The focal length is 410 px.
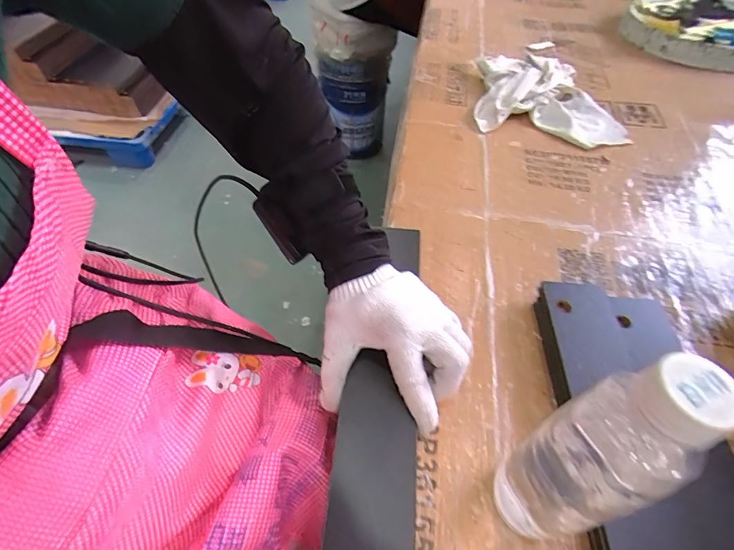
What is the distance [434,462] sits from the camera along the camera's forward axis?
0.31 meters

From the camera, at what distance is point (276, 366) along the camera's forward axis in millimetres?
410

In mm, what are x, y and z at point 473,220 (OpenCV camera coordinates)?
(125, -64, 477)

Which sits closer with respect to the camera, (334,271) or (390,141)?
(334,271)

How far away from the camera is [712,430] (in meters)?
0.15

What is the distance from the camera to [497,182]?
51.9 cm

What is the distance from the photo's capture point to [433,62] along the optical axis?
707 mm

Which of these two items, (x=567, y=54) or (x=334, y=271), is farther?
(x=567, y=54)

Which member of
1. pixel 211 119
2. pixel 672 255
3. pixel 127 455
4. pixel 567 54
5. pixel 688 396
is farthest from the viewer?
pixel 567 54

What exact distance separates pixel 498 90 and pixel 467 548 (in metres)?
0.58

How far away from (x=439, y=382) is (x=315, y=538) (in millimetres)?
174

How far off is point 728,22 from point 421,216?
679mm

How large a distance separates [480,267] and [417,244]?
70mm

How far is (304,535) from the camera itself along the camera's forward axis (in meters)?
0.35

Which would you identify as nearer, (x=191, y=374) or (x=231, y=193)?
(x=191, y=374)

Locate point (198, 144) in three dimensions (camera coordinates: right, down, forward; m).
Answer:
(-0.676, -0.521, 1.632)

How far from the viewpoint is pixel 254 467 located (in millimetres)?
322

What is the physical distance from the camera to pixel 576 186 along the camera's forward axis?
0.51 metres

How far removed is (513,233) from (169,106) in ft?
5.08

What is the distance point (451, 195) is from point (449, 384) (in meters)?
0.26

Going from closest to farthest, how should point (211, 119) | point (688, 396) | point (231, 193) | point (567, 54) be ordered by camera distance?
point (688, 396) < point (211, 119) < point (567, 54) < point (231, 193)

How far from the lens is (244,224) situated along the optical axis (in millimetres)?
1578

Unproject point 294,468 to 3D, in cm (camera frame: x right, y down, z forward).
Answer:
(-6.1, 16.1, 34.0)
